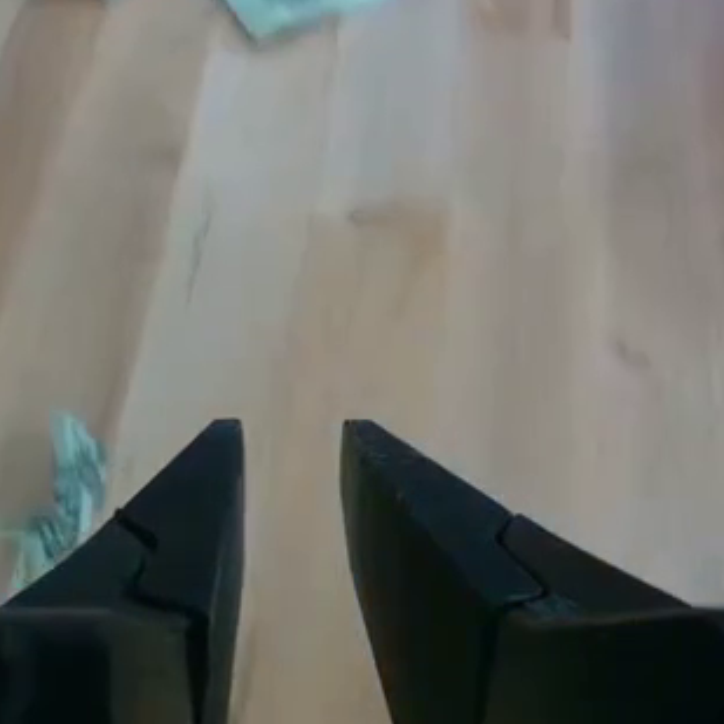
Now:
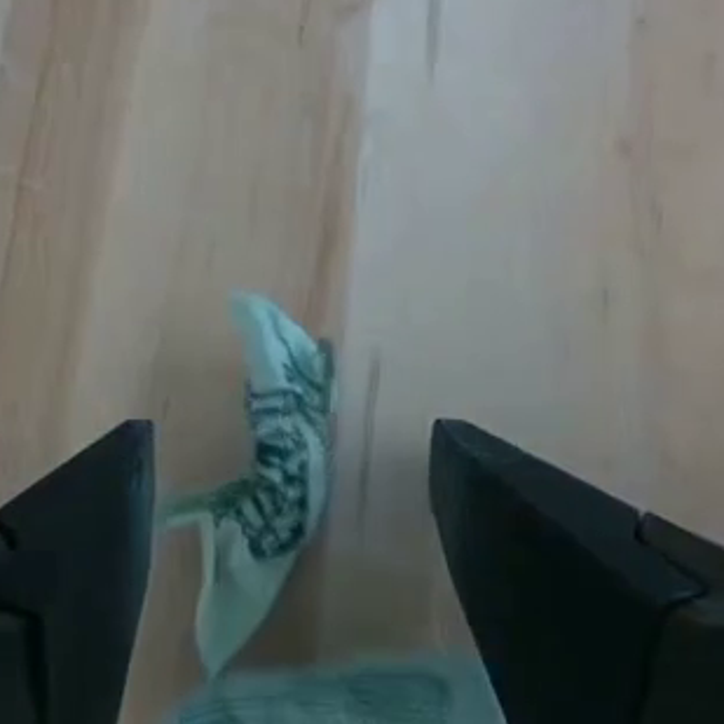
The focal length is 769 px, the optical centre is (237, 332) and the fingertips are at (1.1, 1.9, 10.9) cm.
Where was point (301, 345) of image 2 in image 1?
[87, 444]
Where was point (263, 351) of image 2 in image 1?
[65, 443]
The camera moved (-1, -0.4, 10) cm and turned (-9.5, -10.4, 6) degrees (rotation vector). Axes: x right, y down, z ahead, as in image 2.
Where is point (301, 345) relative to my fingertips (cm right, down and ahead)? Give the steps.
Match in image 1: (87, 444)
Lens distortion: small
Without the rotation = (87, 444) rotated by (9.5, 10.4, -6) degrees = (235, 322)
Parallax in x = 235 - 301 = -66 px
Pixels from centre = 235 - 237 = -2 px
Depth = (focal length × move right - pixels from centre × move ahead) / parallax = (769 × (-1) - (-2) × 10) / (-66) = (-769 - (-20)) / (-66) = -749 / (-66) = 11.3 cm
Right of the camera = (x - centre x) × depth / focal length = (301 - 237) × 11.3 / 769 = 0.9 cm
Down from the camera = (y - centre y) × depth / focal length = (345 - 332) × 11.3 / 769 = 0.2 cm
Offset = (right, down, depth) - fingertips = (0.9, 0.2, 11.3) - (1.1, 1.9, 10.9) = (-0.2, -1.7, 0.4) cm
Between the fingers? maybe
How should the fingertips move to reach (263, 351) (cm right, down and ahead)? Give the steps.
Match in image 1: (65, 443)
Lens distortion: small
Without the rotation = (65, 443) rotated by (9.5, 10.4, -6) degrees = (214, 323)
Parallax in x = 214 - 263 = -49 px
Pixels from centre = 214 - 237 = -23 px
Depth = (focal length × move right - pixels from centre × move ahead) / parallax = (769 × (-1) - (-23) × 10) / (-49) = (-769 - (-230)) / (-49) = -539 / (-49) = 11.0 cm
Right of the camera = (x - centre x) × depth / focal length = (263 - 237) × 11.0 / 769 = 0.4 cm
Down from the camera = (y - centre y) × depth / focal length = (351 - 332) × 11.0 / 769 = 0.3 cm
Offset = (right, down, depth) - fingertips = (0.4, 0.3, 11.0) - (1.1, 1.9, 10.9) = (-0.7, -1.6, 0.1) cm
Between the fingers? maybe
